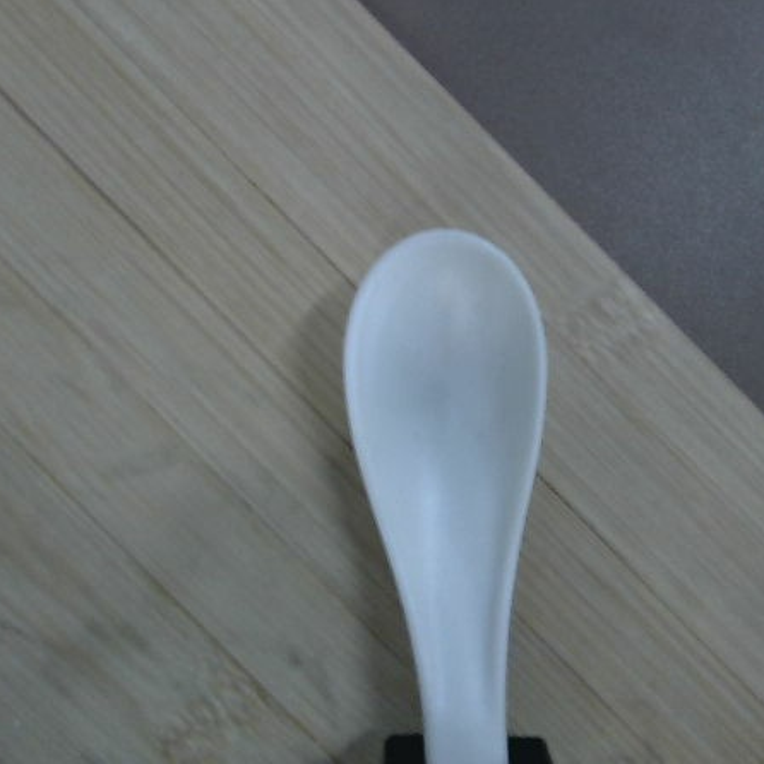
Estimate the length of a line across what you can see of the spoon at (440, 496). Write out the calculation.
Real span ≈ 2.9 cm
Edges: (369, 496), (528, 496)
Span in the image = 528 - 369 = 159 px
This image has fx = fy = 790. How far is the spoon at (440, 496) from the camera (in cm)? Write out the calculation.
Depth = focal length * real span / span in the image = 790 * 2.9 / 159 = 14.4 cm
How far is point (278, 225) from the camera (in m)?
0.156
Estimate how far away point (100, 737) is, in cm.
15.1
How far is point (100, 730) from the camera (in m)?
0.151
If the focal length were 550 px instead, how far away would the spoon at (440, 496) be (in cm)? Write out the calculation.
Depth = focal length * real span / span in the image = 550 * 2.9 / 159 = 10.0 cm
